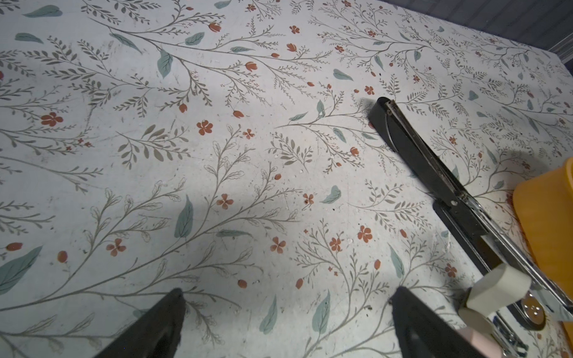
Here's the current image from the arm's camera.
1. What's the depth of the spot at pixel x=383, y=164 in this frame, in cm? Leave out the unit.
26.2
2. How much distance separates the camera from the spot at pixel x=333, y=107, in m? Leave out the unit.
0.278
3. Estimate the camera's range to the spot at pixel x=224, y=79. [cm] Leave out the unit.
25.2
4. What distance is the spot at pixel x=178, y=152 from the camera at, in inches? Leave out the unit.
8.1
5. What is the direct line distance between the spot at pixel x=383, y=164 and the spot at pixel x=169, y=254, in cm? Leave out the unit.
24.5
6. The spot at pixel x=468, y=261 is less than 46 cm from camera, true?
yes
